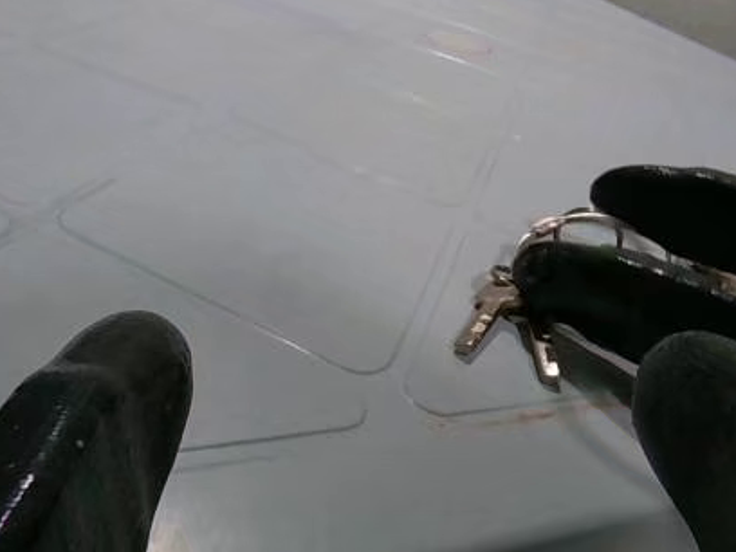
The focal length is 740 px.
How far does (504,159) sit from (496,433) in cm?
18.9

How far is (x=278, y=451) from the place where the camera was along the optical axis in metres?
0.15

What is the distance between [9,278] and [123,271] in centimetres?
2.8

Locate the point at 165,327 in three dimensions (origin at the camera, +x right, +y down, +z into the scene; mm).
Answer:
(-27, 7, 99)

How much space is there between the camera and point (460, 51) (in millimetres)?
511

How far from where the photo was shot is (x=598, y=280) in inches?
8.07

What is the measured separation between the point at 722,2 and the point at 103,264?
0.93 metres

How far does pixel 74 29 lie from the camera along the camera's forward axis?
37.5cm

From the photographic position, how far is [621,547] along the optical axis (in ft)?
0.54

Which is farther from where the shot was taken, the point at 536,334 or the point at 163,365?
the point at 536,334

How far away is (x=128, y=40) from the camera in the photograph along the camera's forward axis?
0.38 metres

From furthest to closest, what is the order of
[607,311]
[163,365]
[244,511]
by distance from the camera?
[607,311], [244,511], [163,365]

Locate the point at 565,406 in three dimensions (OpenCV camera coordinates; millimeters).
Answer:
(50, 33, 187)

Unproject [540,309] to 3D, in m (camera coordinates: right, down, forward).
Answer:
(0.050, 0.010, 0.216)

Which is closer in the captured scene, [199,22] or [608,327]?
[608,327]

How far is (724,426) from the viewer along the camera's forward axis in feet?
0.27

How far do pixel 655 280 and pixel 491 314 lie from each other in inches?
1.79

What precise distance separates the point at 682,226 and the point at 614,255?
0.05 m

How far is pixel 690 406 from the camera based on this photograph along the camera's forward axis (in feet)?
0.30

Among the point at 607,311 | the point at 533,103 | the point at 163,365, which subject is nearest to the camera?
the point at 163,365

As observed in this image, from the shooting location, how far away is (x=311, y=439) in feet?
0.51

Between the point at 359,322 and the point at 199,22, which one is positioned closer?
the point at 359,322

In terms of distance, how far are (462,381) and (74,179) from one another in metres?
0.14
